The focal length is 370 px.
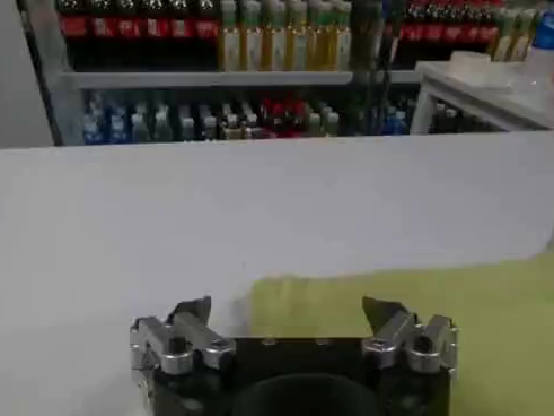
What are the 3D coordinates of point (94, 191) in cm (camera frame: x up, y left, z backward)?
(1.7, 19.3, -38.5)

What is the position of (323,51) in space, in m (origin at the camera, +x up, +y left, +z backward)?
(0.503, -0.148, -1.210)

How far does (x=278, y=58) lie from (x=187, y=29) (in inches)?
11.22

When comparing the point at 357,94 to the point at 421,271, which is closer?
the point at 421,271

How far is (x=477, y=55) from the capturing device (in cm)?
104.6

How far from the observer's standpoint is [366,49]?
117.5 cm

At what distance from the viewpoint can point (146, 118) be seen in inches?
46.35

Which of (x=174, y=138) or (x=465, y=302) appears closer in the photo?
(x=465, y=302)

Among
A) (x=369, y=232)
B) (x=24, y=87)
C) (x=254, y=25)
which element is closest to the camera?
(x=369, y=232)

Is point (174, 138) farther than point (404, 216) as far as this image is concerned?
Yes

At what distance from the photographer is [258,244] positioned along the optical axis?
0.324 meters

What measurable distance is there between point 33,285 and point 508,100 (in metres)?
0.917

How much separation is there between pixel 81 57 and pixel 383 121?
965 millimetres

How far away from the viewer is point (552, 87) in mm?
946

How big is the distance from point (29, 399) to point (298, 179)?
0.317 meters

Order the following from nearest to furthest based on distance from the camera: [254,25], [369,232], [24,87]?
[369,232], [254,25], [24,87]

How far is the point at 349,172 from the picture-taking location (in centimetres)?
45.8

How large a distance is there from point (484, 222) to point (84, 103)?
4.133 feet

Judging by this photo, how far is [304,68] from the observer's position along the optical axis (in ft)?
3.985

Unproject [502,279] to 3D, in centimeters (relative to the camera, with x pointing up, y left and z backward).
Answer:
(-5.8, -18.1, -30.2)

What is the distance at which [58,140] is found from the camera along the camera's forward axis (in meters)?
1.031

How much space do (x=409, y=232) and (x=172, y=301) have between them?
0.735ft

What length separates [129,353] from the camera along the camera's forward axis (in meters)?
0.223
